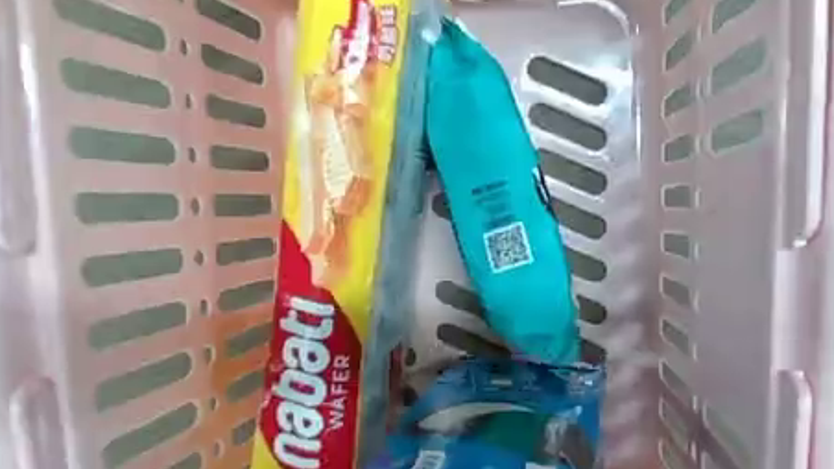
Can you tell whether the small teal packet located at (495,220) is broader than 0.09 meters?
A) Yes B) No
B
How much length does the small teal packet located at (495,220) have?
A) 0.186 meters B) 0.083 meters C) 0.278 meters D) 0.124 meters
D
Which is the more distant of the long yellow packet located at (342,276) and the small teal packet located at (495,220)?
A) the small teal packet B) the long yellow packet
A
